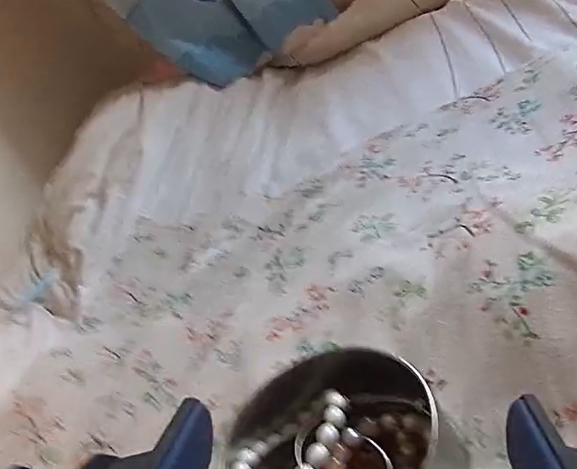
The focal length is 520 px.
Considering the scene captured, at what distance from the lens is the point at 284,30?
2.818 ft

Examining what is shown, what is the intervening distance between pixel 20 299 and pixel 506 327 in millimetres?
733

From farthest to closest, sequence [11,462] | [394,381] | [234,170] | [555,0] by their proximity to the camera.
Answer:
[234,170]
[555,0]
[11,462]
[394,381]

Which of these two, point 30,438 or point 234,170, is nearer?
point 30,438

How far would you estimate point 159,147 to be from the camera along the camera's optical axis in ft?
2.482

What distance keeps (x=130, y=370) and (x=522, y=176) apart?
0.334 meters

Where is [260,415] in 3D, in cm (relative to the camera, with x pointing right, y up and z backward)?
(-1.5, -8.4, -23.4)

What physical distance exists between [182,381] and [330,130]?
0.351 meters

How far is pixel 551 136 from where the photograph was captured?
1.063 ft

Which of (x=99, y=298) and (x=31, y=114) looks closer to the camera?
(x=99, y=298)

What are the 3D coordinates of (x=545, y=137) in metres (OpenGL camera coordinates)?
(0.176, 0.071, -0.328)

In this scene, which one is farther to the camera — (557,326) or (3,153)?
(3,153)

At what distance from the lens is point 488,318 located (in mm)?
230

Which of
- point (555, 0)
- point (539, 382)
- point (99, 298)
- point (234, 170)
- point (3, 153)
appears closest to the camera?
point (539, 382)

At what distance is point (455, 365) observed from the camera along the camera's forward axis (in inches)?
9.31

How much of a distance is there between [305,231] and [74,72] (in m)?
0.926

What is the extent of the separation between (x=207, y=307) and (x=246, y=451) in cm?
24.5

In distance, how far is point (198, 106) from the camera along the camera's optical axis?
82.4 centimetres

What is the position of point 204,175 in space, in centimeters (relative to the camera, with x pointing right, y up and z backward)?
(-11.7, 8.1, -71.4)

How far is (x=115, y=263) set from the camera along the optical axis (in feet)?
2.069

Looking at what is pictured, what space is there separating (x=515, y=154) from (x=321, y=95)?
43.1 cm

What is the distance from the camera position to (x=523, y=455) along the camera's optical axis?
0.303ft

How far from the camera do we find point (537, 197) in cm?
27.0
